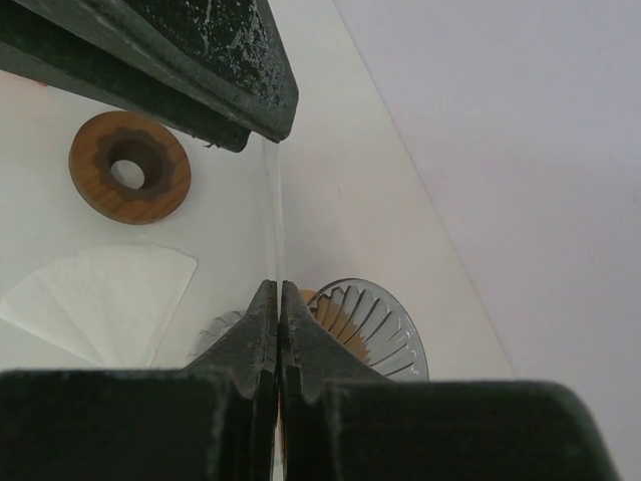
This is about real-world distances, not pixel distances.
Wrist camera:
Input: I'd like to know the distance between the spot at [119, 170] and the spot at [9, 119].
Output: Looks like 9.0 centimetres.
Input: Checking: how far is the spot at [234, 351] from my camera right now?
Output: The spot at [234, 351] sits about 8.4 centimetres away.
Input: Depth reading at the spot at [514, 391]?
Output: That's 3.4 centimetres.
Input: Is the spot at [119, 170] farther from the camera than the spot at [574, 43]? Reply YES or NO.
Output: NO
